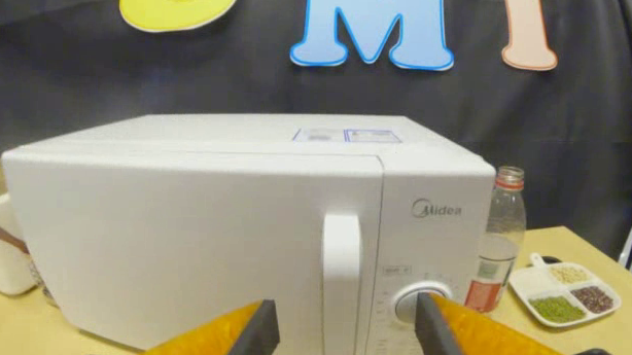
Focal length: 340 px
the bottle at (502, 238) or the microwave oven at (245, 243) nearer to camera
the microwave oven
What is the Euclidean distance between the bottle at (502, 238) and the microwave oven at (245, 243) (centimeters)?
approx. 27 centimeters
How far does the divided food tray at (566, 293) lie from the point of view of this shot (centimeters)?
approx. 37 centimeters
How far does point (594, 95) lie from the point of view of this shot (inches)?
approx. 25 inches
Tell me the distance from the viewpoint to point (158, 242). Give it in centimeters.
approx. 22 centimeters
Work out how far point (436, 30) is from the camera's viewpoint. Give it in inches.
approx. 26 inches
